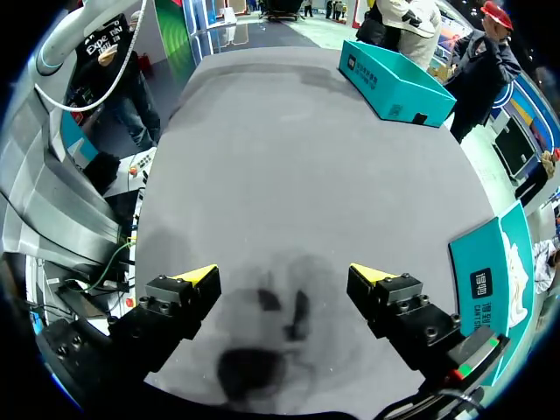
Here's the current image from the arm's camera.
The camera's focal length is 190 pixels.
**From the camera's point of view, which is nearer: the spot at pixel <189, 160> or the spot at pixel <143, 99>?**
spot at pixel <189, 160>

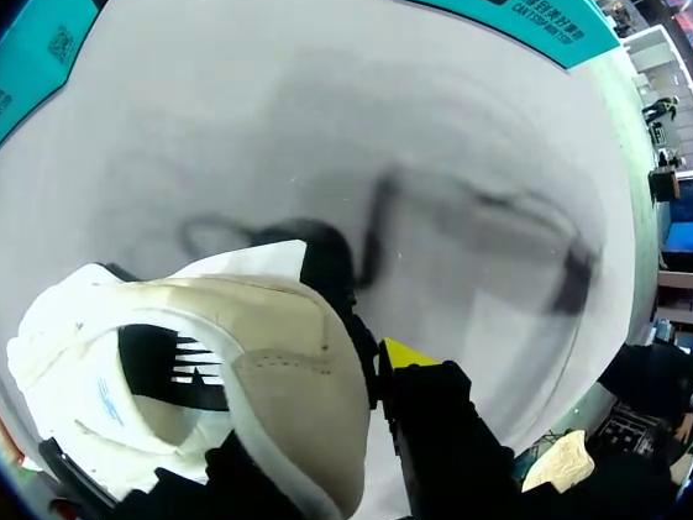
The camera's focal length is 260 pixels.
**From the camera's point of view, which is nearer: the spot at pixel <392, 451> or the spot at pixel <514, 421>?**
spot at pixel <392, 451>

